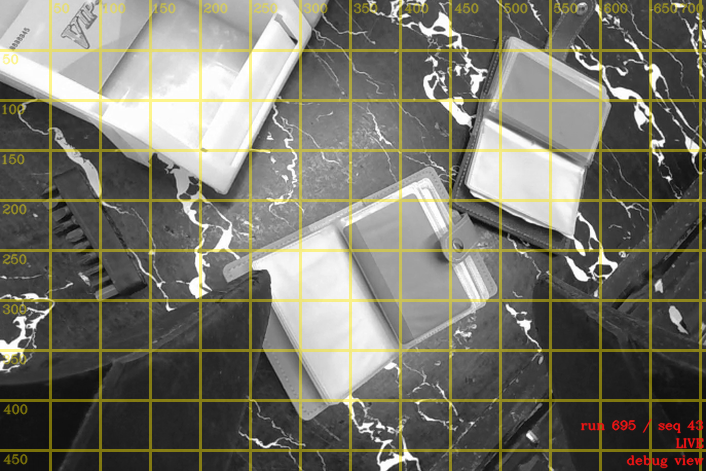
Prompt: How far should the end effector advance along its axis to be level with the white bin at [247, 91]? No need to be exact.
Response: 141 millimetres along the approach axis.

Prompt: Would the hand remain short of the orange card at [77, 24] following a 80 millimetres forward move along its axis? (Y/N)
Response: Y

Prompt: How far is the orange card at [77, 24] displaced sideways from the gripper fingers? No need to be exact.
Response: From here, 195 millimetres left.

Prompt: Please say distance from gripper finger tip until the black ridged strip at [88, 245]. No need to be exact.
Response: Around 209 millimetres to the black ridged strip at [88, 245].

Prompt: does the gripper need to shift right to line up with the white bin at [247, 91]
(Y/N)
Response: N

